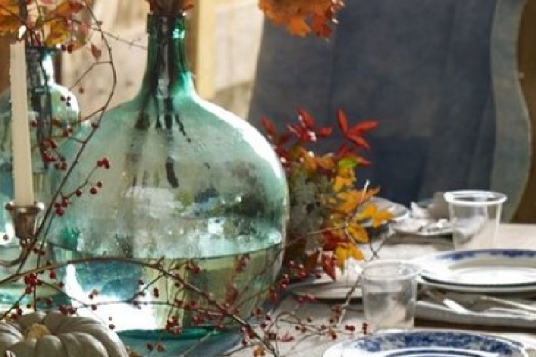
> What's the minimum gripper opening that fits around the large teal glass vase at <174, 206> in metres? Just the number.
0.30
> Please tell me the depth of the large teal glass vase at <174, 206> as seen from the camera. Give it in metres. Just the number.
3.61
